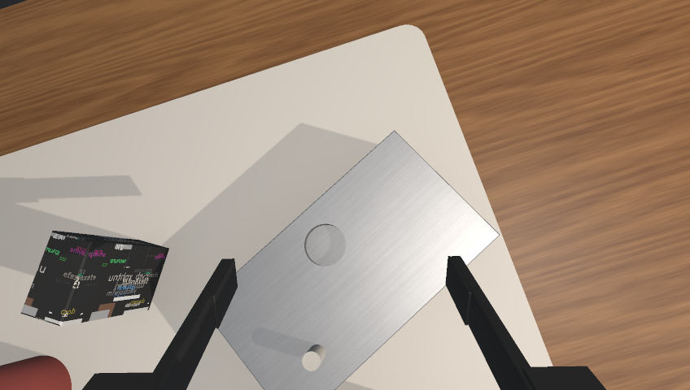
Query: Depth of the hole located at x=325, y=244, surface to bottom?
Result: 0.005m
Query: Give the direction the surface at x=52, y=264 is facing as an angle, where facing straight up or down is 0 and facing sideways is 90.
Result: 0°
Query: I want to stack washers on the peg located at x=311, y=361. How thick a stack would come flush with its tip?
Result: 0.016m
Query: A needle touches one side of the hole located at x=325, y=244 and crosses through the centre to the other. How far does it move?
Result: 0.023m
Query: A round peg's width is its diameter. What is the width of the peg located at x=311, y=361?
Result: 0.009m
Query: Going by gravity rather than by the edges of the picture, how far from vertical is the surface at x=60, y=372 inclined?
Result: 0°
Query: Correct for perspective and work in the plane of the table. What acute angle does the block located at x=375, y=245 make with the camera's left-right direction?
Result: 42°
